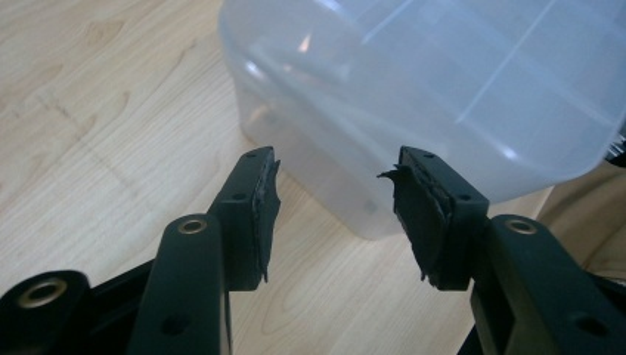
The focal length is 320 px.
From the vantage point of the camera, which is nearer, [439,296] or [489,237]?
[489,237]

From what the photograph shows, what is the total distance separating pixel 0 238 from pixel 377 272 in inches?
11.23

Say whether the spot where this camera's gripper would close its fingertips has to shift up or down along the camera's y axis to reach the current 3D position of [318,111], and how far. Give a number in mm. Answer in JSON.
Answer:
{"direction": "up", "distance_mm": 44}

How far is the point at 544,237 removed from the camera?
0.07 metres

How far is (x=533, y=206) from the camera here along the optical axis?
311mm

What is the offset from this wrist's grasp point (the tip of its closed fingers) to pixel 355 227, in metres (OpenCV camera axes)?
(0.025, 0.034, 0.155)

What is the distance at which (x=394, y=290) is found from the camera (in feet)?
0.87

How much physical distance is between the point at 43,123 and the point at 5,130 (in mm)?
27

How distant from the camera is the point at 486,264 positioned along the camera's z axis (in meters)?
0.07

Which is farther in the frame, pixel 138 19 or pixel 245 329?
pixel 138 19

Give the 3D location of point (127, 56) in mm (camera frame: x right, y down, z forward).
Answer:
(-169, -110, 290)

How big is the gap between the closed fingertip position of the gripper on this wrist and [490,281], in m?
0.05

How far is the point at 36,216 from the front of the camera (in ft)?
0.79

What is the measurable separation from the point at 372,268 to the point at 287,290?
7.3 cm

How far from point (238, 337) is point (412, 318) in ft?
0.46

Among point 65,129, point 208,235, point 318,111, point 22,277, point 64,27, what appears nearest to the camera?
point 208,235

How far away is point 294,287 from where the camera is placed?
25.3 centimetres

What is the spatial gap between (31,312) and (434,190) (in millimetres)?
88

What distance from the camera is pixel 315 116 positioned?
6.98 inches

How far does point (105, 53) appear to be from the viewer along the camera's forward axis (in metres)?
0.29

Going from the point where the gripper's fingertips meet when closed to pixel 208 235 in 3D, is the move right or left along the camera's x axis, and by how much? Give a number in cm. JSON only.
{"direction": "left", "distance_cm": 3.2}

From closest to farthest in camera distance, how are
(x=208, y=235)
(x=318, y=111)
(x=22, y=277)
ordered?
(x=208, y=235)
(x=318, y=111)
(x=22, y=277)

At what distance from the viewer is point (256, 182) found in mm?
87

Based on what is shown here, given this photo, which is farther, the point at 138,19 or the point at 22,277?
the point at 138,19

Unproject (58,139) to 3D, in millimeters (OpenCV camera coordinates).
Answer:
(-208, -31, 259)

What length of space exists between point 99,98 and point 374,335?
30.3 cm

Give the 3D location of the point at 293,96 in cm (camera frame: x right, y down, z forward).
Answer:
(-1.1, -4.4, 17.7)
